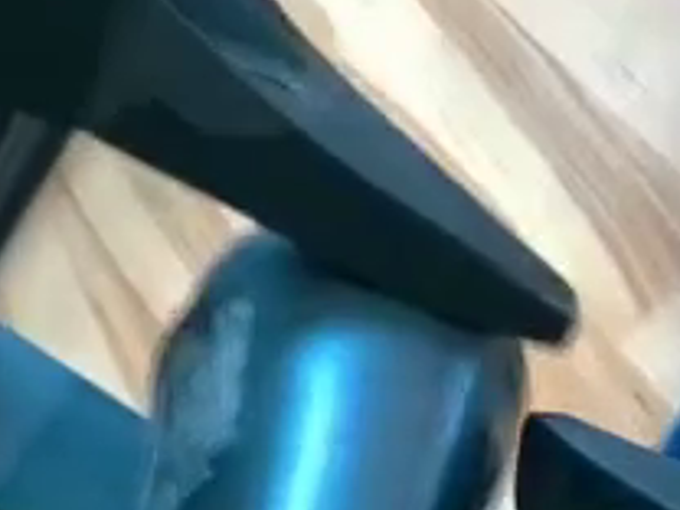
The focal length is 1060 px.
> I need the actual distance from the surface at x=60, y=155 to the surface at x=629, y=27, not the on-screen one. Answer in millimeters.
308 millimeters.
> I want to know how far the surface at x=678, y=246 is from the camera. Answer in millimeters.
306 millimeters.
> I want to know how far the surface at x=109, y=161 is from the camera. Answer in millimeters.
504 millimeters.
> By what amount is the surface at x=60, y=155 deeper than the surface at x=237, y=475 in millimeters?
445 millimeters.
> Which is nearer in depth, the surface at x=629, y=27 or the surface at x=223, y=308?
The surface at x=223, y=308.
